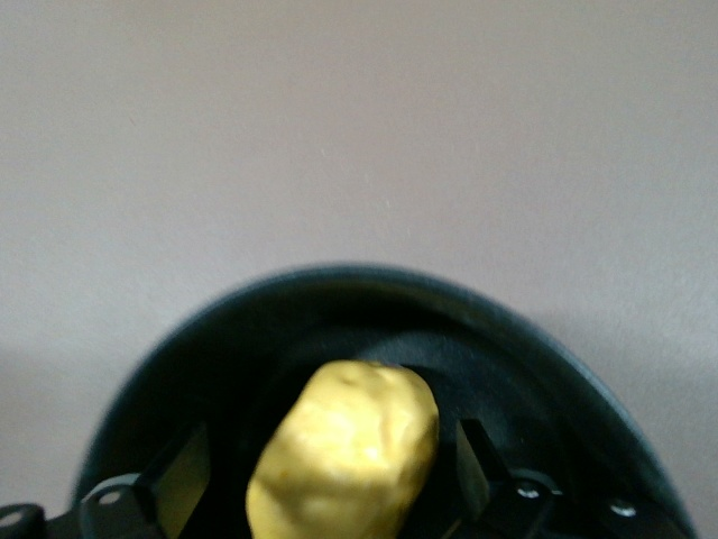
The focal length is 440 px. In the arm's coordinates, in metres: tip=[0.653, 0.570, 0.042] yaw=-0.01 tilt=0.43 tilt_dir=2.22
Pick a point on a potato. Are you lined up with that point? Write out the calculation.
Potato: at (342, 455)
Spot straight below the gripper: (333, 429)
Gap right in the picture ≈ 0.007 m
Gap up in the picture ≈ -0.007 m
Picture right, in the arm's axes = (cos(yaw), sin(yaw)) = (cos(-0.01), sin(-0.01)) = (1.000, -0.010)
Picture up, in the arm's axes = (-sin(yaw), cos(yaw)) = (0.010, 1.000)
Move = gap right × picture right + gap up × picture up = 0.007 × (1.000, -0.010) + (-0.007) × (0.010, 1.000) = (0.007, -0.007) m
Target = tip + move = (0.653, 0.570) + (0.007, -0.007) = (0.660, 0.563) m
Length of the move = √(0.007² + (-0.007)²) = 0.010 m
Lined up (within 0.02 m)? 0.010 < 0.02, so yes
